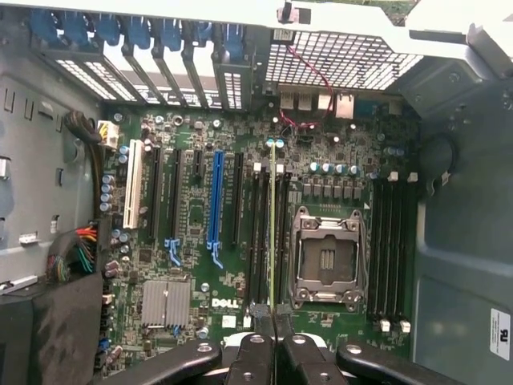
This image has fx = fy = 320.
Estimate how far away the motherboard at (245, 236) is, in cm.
32.4
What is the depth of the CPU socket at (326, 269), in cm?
32.4
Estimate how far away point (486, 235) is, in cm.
23.8
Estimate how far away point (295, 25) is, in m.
0.177
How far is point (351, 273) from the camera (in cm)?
32.2
